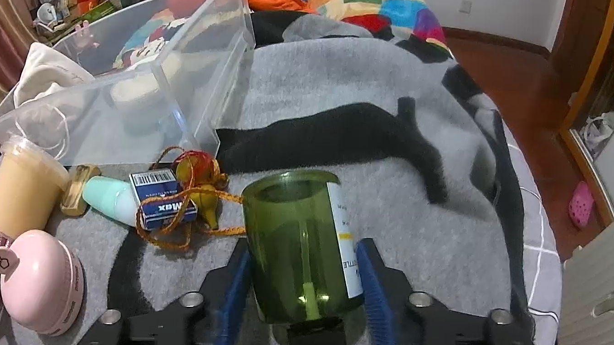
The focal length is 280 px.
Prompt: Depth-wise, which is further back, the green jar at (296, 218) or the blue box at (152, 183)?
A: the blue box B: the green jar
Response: A

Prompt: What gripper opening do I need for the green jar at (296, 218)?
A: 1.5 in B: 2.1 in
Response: A

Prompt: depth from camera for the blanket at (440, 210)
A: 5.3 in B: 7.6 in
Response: A

